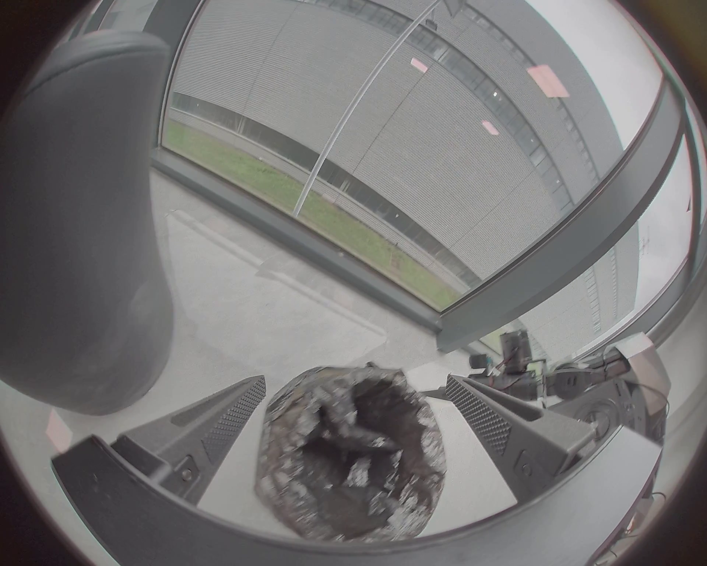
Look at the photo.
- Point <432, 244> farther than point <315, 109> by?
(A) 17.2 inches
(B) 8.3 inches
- B
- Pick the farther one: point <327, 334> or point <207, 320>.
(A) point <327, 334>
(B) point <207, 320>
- A
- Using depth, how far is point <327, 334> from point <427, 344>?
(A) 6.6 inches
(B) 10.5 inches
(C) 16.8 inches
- C
